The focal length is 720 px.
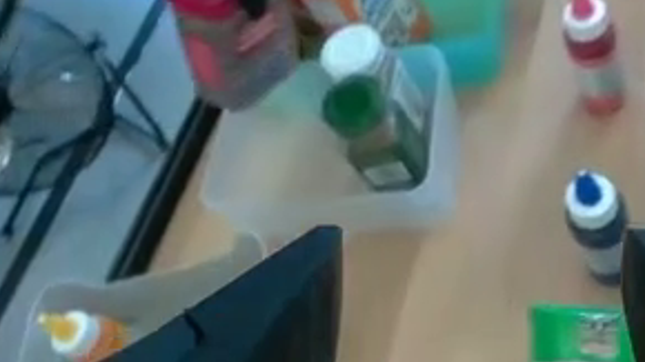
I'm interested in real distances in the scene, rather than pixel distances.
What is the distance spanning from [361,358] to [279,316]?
1.469ft

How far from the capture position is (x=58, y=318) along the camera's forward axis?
0.513 meters

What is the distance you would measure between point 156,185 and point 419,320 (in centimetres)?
28.0

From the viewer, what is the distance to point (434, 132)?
503mm

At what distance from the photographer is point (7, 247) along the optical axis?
2.089m

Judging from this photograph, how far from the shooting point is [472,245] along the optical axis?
1.678ft

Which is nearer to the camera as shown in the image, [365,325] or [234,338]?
[234,338]

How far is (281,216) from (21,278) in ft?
5.342

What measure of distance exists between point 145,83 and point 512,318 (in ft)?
6.187

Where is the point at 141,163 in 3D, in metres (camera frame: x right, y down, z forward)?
(-0.478, -0.052, 2.017)

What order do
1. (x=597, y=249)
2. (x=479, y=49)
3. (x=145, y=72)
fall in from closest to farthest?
(x=597, y=249)
(x=479, y=49)
(x=145, y=72)

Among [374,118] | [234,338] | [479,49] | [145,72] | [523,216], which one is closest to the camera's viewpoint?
[234,338]

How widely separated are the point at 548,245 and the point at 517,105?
4.86 inches

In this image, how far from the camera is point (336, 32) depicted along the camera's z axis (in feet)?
1.868

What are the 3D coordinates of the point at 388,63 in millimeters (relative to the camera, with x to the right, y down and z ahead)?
(49, -85, 514)

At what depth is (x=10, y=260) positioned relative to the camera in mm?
2058

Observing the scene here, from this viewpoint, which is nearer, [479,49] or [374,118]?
[374,118]

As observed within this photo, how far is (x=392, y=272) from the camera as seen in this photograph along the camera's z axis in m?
0.532

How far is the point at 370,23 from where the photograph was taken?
564 millimetres

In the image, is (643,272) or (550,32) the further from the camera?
(550,32)

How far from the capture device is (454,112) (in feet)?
1.818

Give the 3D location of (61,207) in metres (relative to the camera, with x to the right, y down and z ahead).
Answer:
(-0.703, 0.068, 2.078)

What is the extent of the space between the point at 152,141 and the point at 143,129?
41mm
